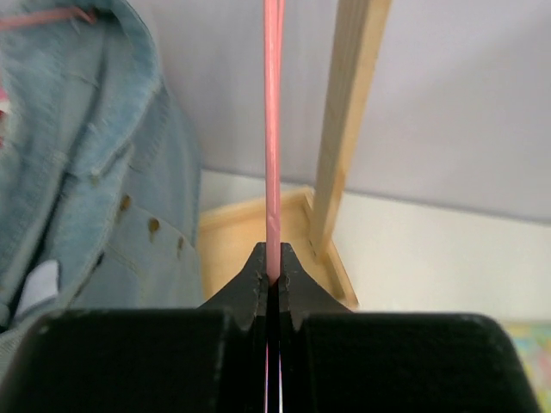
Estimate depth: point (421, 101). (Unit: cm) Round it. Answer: 47 centimetres
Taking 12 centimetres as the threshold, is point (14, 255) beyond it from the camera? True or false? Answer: true
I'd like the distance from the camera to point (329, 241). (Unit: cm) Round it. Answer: 52 centimetres
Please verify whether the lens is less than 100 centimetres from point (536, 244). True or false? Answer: true
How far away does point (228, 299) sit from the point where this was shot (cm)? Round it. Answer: 8 centimetres
